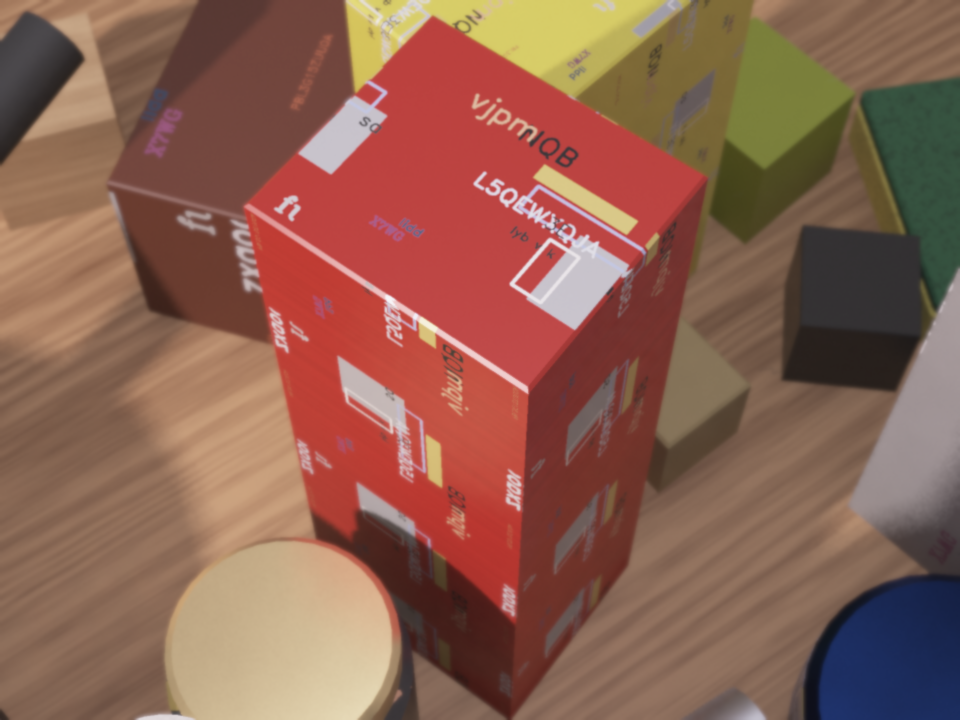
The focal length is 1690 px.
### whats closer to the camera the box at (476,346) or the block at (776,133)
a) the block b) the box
b) the box

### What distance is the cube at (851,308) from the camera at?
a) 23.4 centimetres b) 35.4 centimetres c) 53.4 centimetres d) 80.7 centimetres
c) 53.4 centimetres

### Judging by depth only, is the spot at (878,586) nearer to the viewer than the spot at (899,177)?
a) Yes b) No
a) Yes

